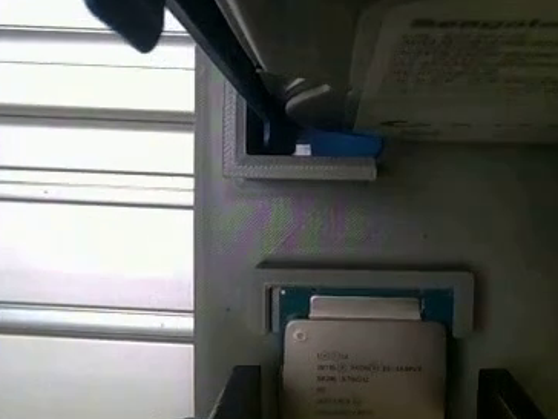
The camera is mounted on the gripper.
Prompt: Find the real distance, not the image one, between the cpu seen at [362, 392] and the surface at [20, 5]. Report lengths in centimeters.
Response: 14.3 cm

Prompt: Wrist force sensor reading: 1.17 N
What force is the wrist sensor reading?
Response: The wrist force sensor reads 1.17 N.

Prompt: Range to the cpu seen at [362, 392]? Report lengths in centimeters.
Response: 15.3 cm

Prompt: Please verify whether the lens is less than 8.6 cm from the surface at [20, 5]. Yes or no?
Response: no

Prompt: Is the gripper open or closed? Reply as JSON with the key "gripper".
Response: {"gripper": "open"}

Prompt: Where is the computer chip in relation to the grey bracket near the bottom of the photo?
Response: The chip is sitting inside the grey bracket.

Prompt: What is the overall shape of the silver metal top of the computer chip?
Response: It is roughly rectangular.

